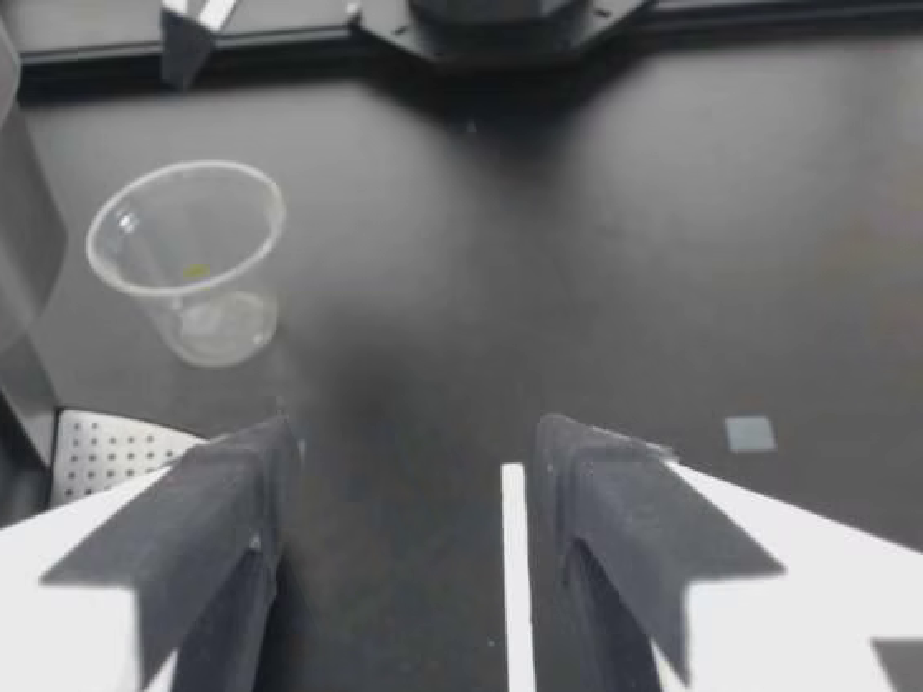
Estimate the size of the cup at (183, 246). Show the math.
Physical span ~ 9.4 cm
Edges: (176, 354), (190, 163)
Span in pixels = sqrt((190 - 176)**2 + (354 - 163)**2) = 192 px
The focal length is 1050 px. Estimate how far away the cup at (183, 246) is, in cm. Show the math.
Depth = focal length * physical span / span in pixels = 1050 * 9.4 / 192 = 51.4 cm
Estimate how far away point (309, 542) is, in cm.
45.5
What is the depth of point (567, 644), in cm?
41.2
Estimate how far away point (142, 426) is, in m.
0.471
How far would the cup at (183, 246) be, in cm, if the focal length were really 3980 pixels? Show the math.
Depth = focal length * physical span / span in pixels = 3980 * 9.4 / 192 = 194.9 cm
